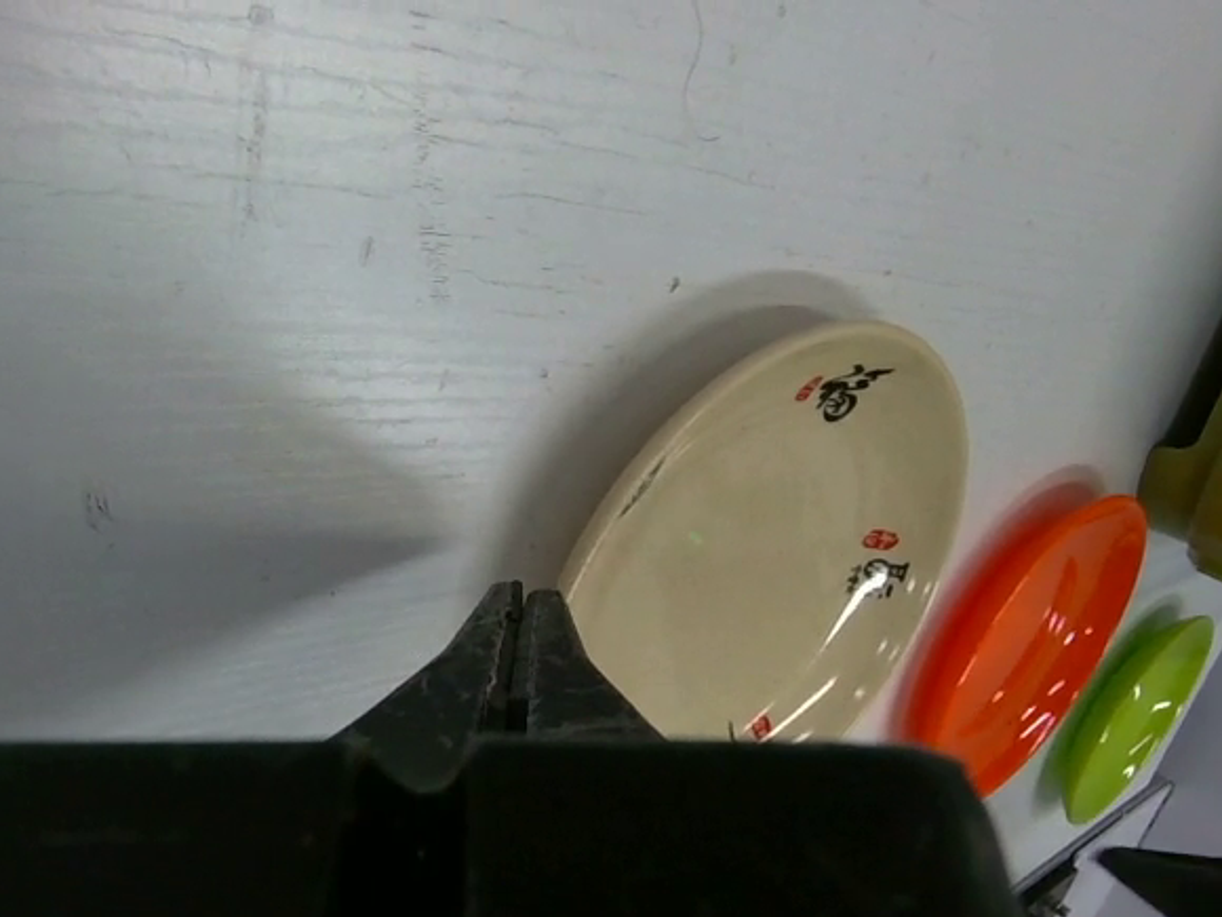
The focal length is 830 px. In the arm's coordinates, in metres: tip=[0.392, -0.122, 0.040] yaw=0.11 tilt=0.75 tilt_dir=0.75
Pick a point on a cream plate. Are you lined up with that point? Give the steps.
Cream plate: at (749, 580)
Where the gripper would land if it went straight down: (465, 558)
Offset right in the picture ≈ 0.082 m
Offset up in the picture ≈ -0.033 m
Picture right, in the arm's axes = (cos(yaw), sin(yaw)) = (cos(0.11), sin(0.11)) = (0.994, 0.110)
Picture up, in the arm's axes = (-sin(yaw), cos(yaw)) = (-0.110, 0.994)
Move = offset right × picture right + offset up × picture up = 0.082 × (0.994, 0.110) + (-0.033) × (-0.110, 0.994) = (0.085, -0.024) m
Goal = tip + move = (0.392, -0.122) + (0.085, -0.024) = (0.477, -0.146) m
Distance to move = √(0.085² + (-0.024)²) = 0.088 m
Lined up (within 0.02 m)? 0.088 ≥ 0.02, so no
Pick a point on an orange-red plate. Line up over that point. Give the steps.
Orange-red plate: at (1016, 654)
Where the gripper would land if it went straight down: (465, 558)
Offset right in the picture ≈ 0.268 m
Offset up in the picture ≈ -0.138 m
Picture right, in the arm's axes = (cos(yaw), sin(yaw)) = (cos(0.11), sin(0.11)) = (0.994, 0.110)
Picture up, in the arm's axes = (-sin(yaw), cos(yaw)) = (-0.110, 0.994)
Move = offset right × picture right + offset up × picture up = 0.268 × (0.994, 0.110) + (-0.138) × (-0.110, 0.994) = (0.282, -0.108) m
Goal = tip + move = (0.392, -0.122) + (0.282, -0.108) = (0.674, -0.230) m
Distance to move = √(0.282² + (-0.108)²) = 0.302 m
Already lined up (within 0.02 m)? 0.302 ≥ 0.02, so no
